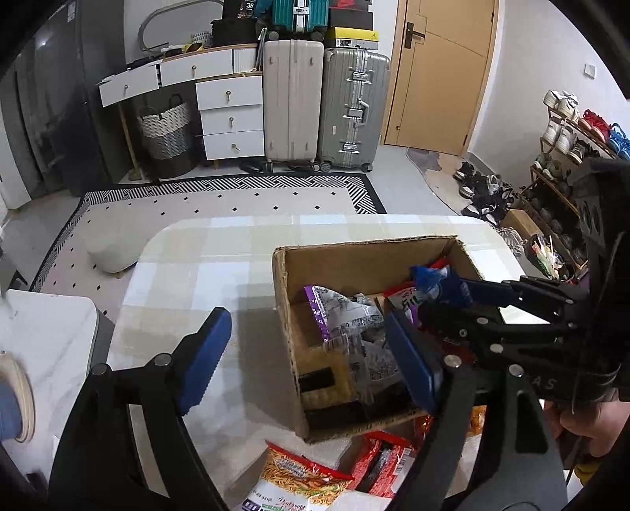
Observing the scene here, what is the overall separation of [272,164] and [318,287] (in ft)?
4.515

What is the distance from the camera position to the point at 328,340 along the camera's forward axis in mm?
221

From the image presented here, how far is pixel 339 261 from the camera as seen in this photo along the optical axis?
238 millimetres

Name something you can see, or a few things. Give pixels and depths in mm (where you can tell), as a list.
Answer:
- red pack (377,464)
- shoe rack (566,134)
- purple-and-grey pack (346,315): 228 mm
- orange noodle pack (299,480)
- table (204,267): 328 mm
- cardboard box (283,291)

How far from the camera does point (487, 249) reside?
39.2 centimetres

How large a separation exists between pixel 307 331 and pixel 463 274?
18.7cm

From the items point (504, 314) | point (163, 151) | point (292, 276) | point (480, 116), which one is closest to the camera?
point (292, 276)

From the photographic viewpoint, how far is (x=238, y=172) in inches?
57.96

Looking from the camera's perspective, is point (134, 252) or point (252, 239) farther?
point (134, 252)

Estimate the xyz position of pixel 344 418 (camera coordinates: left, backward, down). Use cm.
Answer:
(-3.5, -19.0, 16.6)

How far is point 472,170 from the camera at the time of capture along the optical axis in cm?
159.4

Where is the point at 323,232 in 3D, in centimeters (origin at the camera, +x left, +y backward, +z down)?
(-2.3, -39.4, -2.3)

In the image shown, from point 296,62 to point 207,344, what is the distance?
136.6 cm

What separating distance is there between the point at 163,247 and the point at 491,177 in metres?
2.091

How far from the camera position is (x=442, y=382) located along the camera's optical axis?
0.068 m

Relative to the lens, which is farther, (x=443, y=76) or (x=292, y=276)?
(x=443, y=76)

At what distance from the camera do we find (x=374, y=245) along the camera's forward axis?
0.231m

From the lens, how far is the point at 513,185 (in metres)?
1.464
